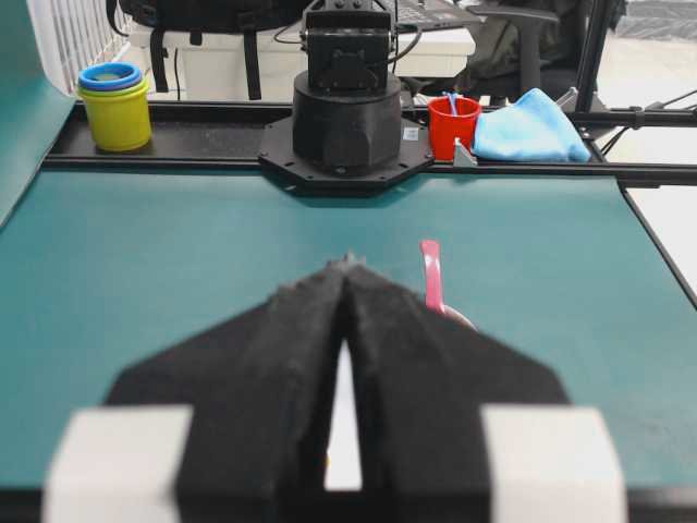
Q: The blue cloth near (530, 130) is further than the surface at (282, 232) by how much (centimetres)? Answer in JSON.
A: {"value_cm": 17.9}
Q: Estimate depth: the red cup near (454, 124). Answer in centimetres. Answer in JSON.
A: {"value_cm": 79.5}
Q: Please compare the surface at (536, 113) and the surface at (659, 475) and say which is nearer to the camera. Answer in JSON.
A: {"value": "surface at (659, 475)"}
